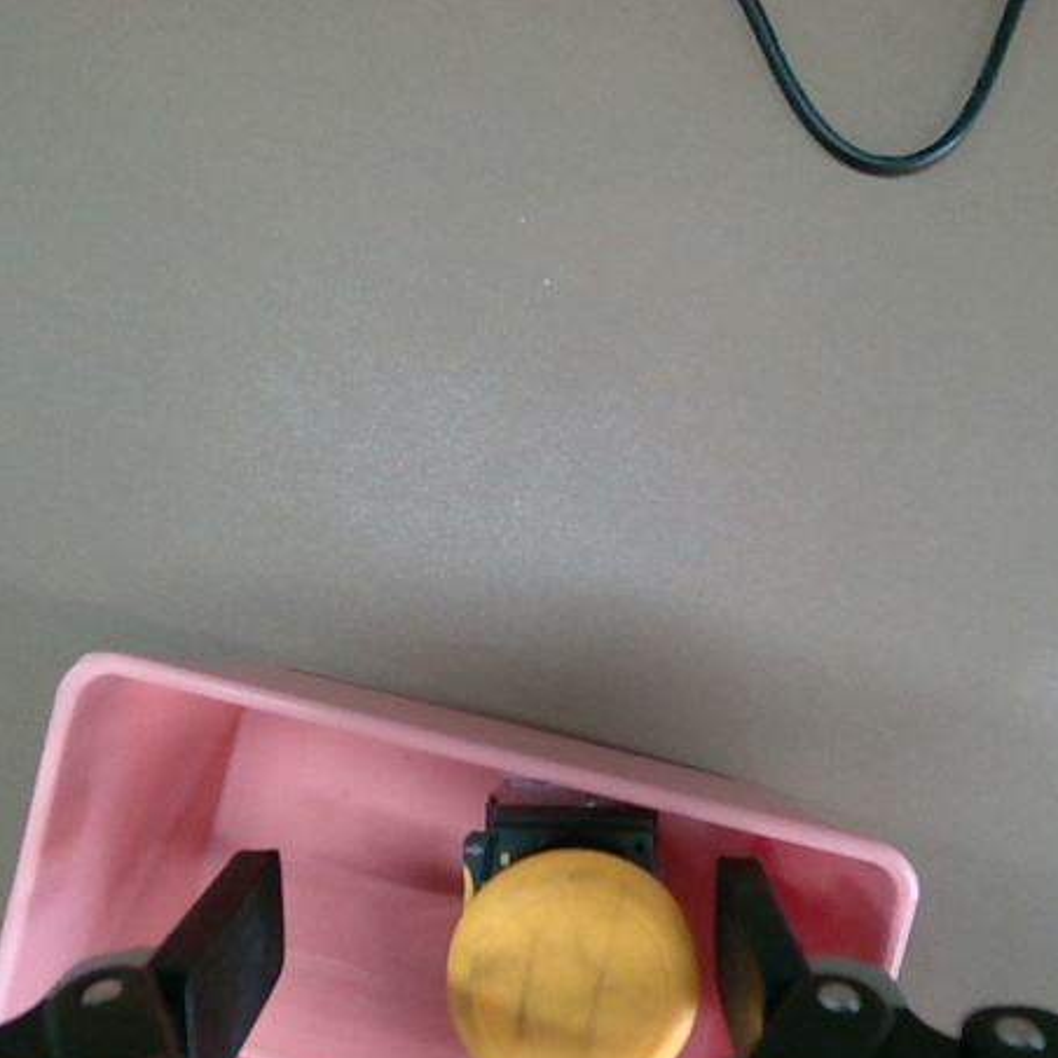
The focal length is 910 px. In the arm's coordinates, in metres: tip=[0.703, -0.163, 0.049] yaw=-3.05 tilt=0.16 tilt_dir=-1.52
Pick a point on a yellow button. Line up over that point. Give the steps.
Yellow button: pixel (572, 970)
Where the gripper would land: (505, 892)
Error right in the picture ≈ 0.012 m
Error up in the picture ≈ -0.004 m
Picture right, in the arm's axes = (cos(yaw), sin(yaw)) = (cos(-3.05), sin(-3.05)) = (-0.996, -0.091)
Picture up, in the arm's axes = (-sin(yaw), cos(yaw)) = (0.091, -0.996)
Move = error right · picture right + error up · picture up = 0.012 · (-0.996, -0.091) + (-0.004) · (0.091, -0.996) = (-0.012, 0.003) m
Goal = tip + move = (0.703, -0.163) + (-0.012, 0.003) = (0.691, -0.160) m
Distance to move = √((-0.012)² + 0.003²) = 0.012 m
Lined up to begin with (within 0.02 m)? 0.012 < 0.02, so yes
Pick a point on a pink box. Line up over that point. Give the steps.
Pink box: pixel (176, 768)
Where the gripper would land: (505, 892)
Error right in the picture ≈ -0.069 m
Error up in the picture ≈ 0.019 m
Picture right, in the arm's axes = (cos(yaw), sin(yaw)) = (cos(-3.05), sin(-3.05)) = (-0.996, -0.091)
Picture up, in the arm's axes = (-sin(yaw), cos(yaw)) = (0.091, -0.996)
Move = error right · picture right + error up · picture up = -0.069 · (-0.996, -0.091) + 0.019 · (0.091, -0.996) = (0.070, -0.013) m
Goal = tip + move = (0.703, -0.163) + (0.070, -0.013) = (0.773, -0.176) m
Distance to move = √(0.070² + (-0.013)²) = 0.071 m
Lined up to begin with (within 0.02 m)? 0.071 ≥ 0.02, so no
